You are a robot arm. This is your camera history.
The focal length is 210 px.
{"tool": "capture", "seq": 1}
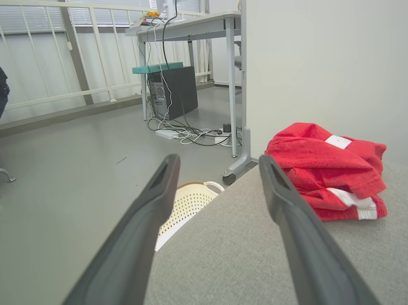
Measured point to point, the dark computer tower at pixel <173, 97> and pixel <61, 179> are 106.2 centimetres apart.
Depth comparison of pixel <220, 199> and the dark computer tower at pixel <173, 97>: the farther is the dark computer tower at pixel <173, 97>.
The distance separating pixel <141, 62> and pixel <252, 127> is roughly 131.0 centimetres.
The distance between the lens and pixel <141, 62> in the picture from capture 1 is 182.3 centimetres.
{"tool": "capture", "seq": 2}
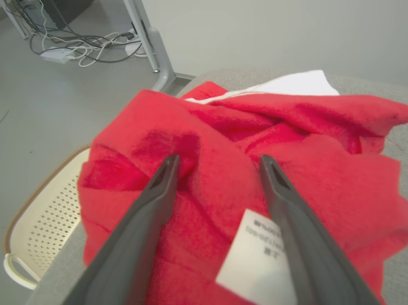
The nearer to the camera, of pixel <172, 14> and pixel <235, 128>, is pixel <235, 128>.
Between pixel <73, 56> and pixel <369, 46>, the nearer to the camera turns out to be pixel <369, 46>.
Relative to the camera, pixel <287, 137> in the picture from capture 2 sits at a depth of 11.8 centimetres.
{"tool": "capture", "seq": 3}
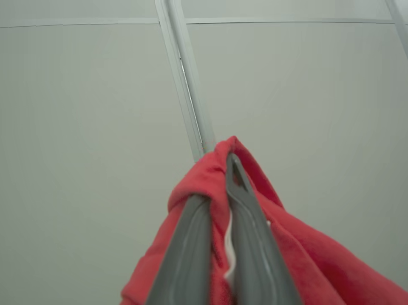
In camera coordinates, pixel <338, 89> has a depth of 60.4 centimetres.
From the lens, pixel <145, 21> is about 53.9 centimetres away.
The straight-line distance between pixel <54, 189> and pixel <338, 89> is 78.1 centimetres.
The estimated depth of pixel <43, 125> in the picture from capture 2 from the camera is 90.2 centimetres.
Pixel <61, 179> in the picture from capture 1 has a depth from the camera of 133.1 centimetres.
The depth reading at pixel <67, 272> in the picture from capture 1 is 75.7 centimetres.
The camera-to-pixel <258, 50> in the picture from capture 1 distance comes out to 81.6 centimetres.
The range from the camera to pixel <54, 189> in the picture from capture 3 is 43.2 centimetres.
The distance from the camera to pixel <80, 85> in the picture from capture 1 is 233.5 centimetres.
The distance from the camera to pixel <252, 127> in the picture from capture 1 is 99.4 centimetres.
